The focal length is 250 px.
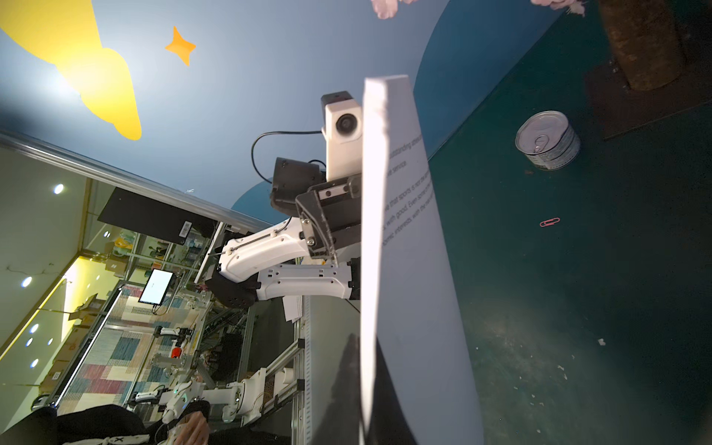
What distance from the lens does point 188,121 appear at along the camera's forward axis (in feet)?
2.030

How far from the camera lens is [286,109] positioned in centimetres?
63.6

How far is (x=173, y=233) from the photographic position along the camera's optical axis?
0.878 meters

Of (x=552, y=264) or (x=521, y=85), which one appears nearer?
(x=552, y=264)

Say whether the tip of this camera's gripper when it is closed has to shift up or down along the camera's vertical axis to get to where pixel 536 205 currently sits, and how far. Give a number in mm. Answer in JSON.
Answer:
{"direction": "up", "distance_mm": 54}

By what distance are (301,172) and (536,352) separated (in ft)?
1.391

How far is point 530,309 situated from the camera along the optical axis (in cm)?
40.1

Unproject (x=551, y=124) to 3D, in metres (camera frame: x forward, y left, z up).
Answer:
(0.417, -0.326, 0.128)

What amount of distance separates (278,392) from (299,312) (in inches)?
10.53

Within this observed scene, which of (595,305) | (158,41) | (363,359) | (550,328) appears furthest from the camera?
(158,41)

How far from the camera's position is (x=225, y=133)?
651 mm

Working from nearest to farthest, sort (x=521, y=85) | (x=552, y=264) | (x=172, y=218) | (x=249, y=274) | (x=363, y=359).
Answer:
(x=363, y=359) → (x=552, y=264) → (x=249, y=274) → (x=521, y=85) → (x=172, y=218)

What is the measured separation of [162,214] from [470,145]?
3.248ft

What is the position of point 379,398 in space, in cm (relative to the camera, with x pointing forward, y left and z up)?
(6.5, -0.6, -4.6)

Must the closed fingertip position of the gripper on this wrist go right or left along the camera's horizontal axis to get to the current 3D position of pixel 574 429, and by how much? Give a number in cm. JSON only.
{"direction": "right", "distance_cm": 27.6}

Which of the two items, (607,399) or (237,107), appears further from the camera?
(237,107)

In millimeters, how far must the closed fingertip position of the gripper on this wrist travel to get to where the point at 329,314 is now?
831

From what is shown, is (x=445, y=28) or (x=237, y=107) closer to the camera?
(x=445, y=28)

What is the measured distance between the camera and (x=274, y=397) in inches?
36.97

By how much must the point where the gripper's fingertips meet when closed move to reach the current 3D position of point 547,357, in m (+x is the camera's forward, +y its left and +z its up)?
(0.268, -0.277, -0.153)

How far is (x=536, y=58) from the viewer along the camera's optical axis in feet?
1.848

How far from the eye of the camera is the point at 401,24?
0.553 m

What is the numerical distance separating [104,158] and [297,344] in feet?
2.568

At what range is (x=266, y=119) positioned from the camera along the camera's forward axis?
64.2 centimetres

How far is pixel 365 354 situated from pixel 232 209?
2.742 ft

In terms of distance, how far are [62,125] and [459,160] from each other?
3.138 ft

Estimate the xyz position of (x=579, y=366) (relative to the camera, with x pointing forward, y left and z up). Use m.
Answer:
(0.334, -0.298, -0.198)
